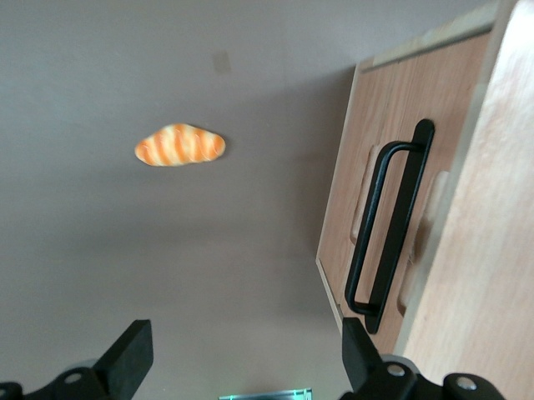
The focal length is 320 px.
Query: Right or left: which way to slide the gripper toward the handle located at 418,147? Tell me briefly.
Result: Right, judging by the image.
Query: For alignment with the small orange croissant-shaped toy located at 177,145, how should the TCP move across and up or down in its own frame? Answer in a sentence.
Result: You'd go 0.125 meters to the left and 0.086 meters up.
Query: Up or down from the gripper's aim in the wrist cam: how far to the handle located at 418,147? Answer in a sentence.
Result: Move 0.081 meters up.
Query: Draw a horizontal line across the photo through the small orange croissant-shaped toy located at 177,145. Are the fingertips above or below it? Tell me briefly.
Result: The fingertips appear below the small orange croissant-shaped toy located at 177,145 in the photo.
